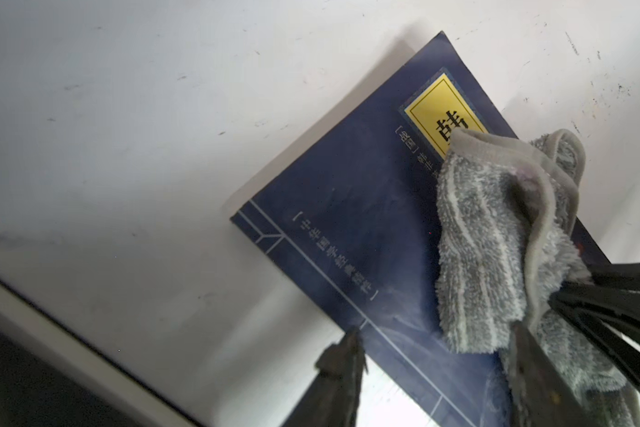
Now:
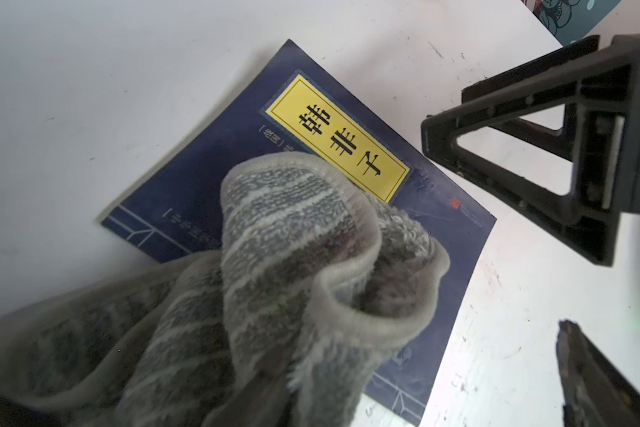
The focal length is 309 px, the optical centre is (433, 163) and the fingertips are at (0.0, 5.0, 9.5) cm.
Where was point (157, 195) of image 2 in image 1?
[288, 193]
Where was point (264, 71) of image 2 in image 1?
[409, 64]
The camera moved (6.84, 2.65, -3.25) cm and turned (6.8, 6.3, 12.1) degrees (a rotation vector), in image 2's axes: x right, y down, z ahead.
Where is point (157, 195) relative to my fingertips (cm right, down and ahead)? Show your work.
In image 1: (288, 193)
Lens distortion: small
With the camera's turn undone = (288, 193) rotated by (-6.8, -6.3, -12.1) degrees = (255, 270)
Disparity in x = 255 - 157 = 98 px
Pixels from centre = 255 - 433 = -178 px
Depth = (focal length * move right - pixels from centre * move ahead) / disparity = (309 * 6.84 - (-178) * (-3.25)) / 98 = (2113.56 - 578.5) / 98 = 1535.06 / 98 = 15.7 cm
Right of the camera = (x - centre x) * depth / focal length = (157 - 433) * 15.7 / 309 = -14.0 cm
Down from the camera = (y - centre y) * depth / focal length = (195 - 163) * 15.7 / 309 = 1.6 cm
From the fingertips = (right, down, depth) - fingertips = (-14.0, 1.6, 15.7) - (0.0, 5.0, 9.5) = (-14.0, -3.4, 6.2) cm
Is that point where the fingertips would close? no
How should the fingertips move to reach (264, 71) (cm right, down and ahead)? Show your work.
In image 1: (409, 64)
Lens distortion: small
With the camera's turn undone = (409, 64) rotated by (-6.8, -6.3, -12.1) degrees = (359, 112)
Disparity in x = 359 - 264 = 95 px
Pixels from centre = 359 - 433 = -74 px
Depth = (focal length * move right - pixels from centre * move ahead) / disparity = (309 * 6.84 - (-74) * (-3.25)) / 95 = (2113.56 - 240.5) / 95 = 1873.06 / 95 = 19.7 cm
Right of the camera: about -10.8 cm
Down from the camera: about -5.5 cm
From the fingertips = (right, down, depth) - fingertips = (-10.8, -5.5, 19.7) - (0.0, 5.0, 9.5) = (-10.8, -10.5, 10.2) cm
Is that point where the fingertips would close? no
